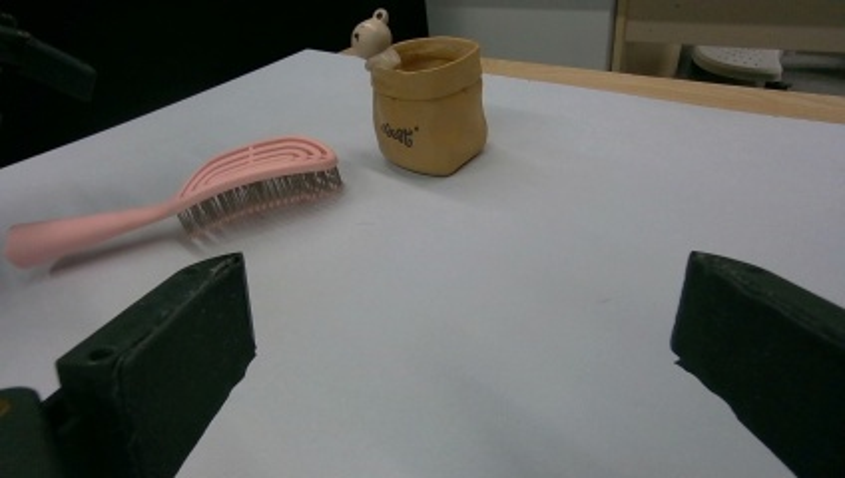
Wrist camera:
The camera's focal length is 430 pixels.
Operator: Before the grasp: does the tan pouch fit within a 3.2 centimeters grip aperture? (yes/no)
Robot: No
